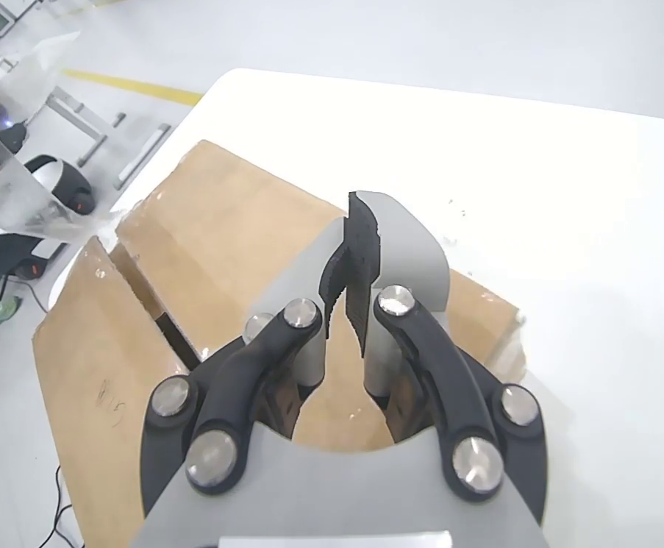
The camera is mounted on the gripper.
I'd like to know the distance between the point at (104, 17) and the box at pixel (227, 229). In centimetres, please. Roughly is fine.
roughly 511cm
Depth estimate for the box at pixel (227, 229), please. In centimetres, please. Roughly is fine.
roughly 25cm
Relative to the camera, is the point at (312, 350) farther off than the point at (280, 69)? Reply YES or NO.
NO
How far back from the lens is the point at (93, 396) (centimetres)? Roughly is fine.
roughly 25cm
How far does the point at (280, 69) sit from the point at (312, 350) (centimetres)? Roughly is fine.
roughly 195cm
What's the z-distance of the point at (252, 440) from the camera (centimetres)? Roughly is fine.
roughly 7cm
